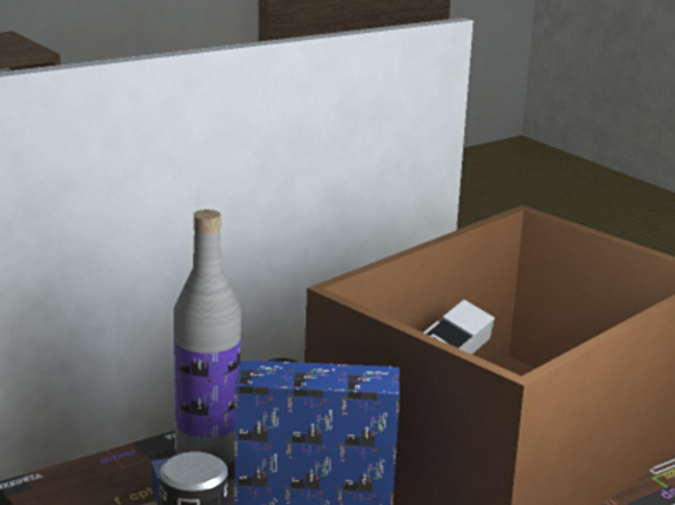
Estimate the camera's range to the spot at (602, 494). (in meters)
1.43

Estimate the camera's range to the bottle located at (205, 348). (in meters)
1.41

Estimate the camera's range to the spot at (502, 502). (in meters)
1.29

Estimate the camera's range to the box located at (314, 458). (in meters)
1.28

